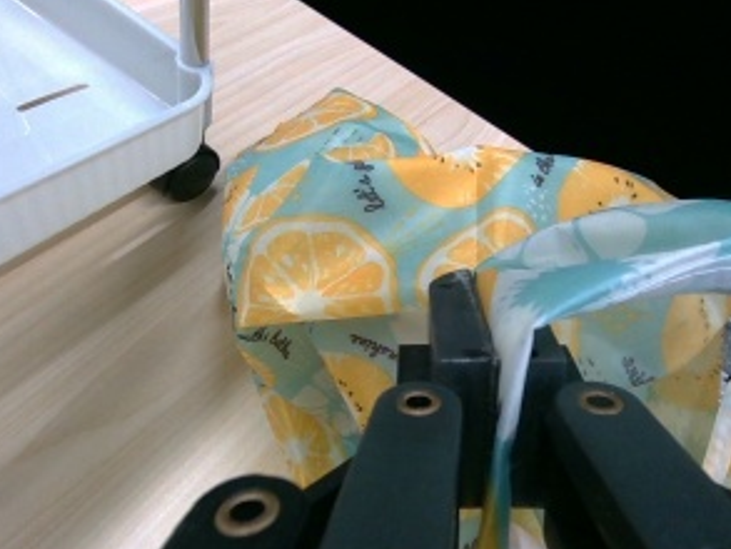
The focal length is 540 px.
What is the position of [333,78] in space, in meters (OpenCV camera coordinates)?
(-0.023, -0.146, 0.409)

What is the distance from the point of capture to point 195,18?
242 millimetres

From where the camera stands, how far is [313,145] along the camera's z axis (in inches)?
7.62

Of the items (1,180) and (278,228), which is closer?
(278,228)

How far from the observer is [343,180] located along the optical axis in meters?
0.17

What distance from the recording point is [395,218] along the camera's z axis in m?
0.16

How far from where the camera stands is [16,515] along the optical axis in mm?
209

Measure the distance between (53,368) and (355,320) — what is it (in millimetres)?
154

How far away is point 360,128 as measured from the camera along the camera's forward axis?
0.642ft

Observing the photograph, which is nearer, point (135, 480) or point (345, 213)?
point (345, 213)

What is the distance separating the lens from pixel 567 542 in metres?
0.07

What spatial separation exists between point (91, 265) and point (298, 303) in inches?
6.28

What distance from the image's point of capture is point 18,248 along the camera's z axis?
22.1cm

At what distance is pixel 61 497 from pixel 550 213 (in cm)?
20.4

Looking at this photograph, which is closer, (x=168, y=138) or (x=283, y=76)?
(x=168, y=138)

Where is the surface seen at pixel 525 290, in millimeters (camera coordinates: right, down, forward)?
(28, 3, 92)

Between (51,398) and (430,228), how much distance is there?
17.7cm
